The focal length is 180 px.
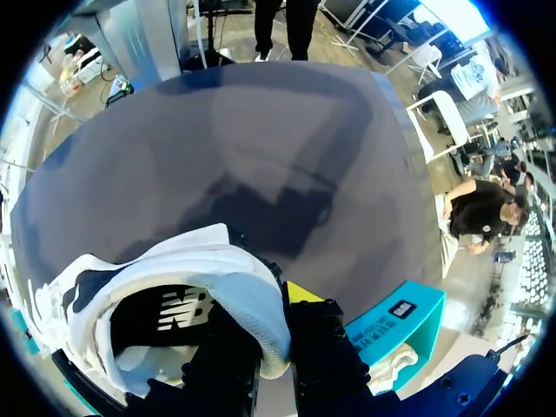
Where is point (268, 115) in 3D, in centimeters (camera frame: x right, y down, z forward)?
(-1.5, -18.7, 32.0)

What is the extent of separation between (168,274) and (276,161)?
10.95 inches

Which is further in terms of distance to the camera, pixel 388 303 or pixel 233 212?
pixel 388 303

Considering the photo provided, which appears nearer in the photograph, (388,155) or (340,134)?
(340,134)

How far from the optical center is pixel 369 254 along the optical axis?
363mm

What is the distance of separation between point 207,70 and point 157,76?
0.409 m

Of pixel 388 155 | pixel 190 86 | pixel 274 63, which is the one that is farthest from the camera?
pixel 388 155

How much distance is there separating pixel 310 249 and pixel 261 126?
0.247 m

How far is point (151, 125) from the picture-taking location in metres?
0.264

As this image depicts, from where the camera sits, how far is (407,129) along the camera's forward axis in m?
0.432

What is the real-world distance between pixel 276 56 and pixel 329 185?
149.9 centimetres

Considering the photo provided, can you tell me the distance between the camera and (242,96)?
309mm

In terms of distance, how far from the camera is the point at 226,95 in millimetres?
301

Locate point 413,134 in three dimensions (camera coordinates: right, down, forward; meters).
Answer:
(0.452, -0.259, 0.439)

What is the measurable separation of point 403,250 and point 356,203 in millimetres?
209

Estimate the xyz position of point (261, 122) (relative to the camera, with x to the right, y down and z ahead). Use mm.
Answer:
(-30, -171, 316)

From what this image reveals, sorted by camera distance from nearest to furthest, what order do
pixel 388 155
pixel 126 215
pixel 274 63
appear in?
1. pixel 126 215
2. pixel 274 63
3. pixel 388 155

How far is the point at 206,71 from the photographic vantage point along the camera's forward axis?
291 mm

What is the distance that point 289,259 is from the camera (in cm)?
31.8

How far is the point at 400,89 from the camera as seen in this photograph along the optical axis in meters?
1.570

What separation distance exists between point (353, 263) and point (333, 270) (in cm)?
5.0

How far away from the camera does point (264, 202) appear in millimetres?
311

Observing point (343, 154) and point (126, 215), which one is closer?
point (126, 215)
